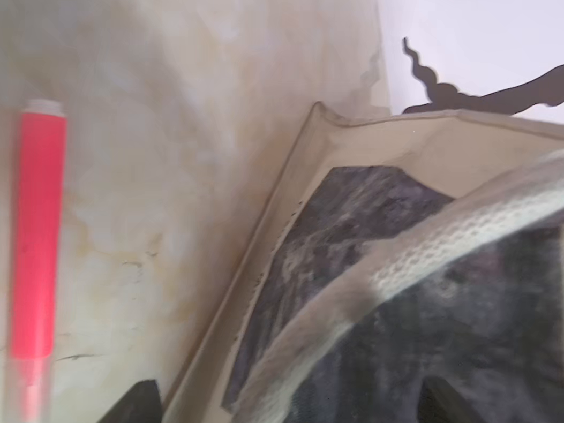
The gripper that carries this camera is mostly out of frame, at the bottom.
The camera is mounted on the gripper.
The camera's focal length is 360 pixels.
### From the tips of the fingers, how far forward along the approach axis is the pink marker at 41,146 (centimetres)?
Something like 7.7 centimetres.

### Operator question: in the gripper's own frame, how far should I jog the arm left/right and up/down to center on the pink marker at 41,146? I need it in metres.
The gripper should go 0.097 metres to the left and 0.040 metres up.

